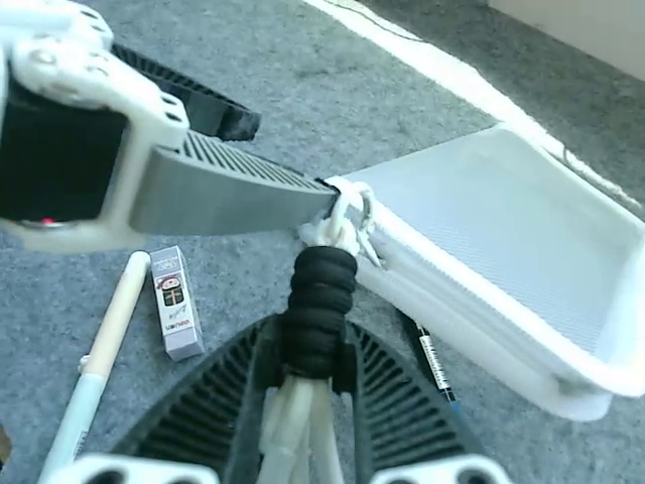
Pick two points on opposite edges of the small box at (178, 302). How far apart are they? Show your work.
Physical size ≈ 1.7 cm
Edges: (158, 306), (192, 300)
Size in pixels = √((192 − 158)² + (306 − 300)²) = 35 px
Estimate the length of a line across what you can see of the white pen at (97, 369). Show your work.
Physical size ≈ 1.3 cm
Edges: (82, 364), (109, 374)
Size in pixels = √((109 − 82)² + (374 − 364)²) = 29 px
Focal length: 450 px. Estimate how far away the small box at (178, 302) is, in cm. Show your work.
Depth = focal length × physical size ÷ size in pixels = 450 × 1.7 ÷ 35 = 21.9 cm
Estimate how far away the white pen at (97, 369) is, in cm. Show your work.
Depth = focal length × physical size ÷ size in pixels = 450 × 1.3 ÷ 29 = 20.2 cm
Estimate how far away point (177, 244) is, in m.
0.271
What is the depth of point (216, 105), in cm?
18.1
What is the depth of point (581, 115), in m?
0.379
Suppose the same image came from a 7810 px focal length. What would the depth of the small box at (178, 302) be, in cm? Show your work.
Depth = focal length × physical size ÷ size in pixels = 7810 × 1.7 ÷ 35 = 379.3 cm
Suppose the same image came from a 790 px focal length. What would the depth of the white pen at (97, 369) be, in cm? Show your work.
Depth = focal length × physical size ÷ size in pixels = 790 × 1.3 ÷ 29 = 35.4 cm
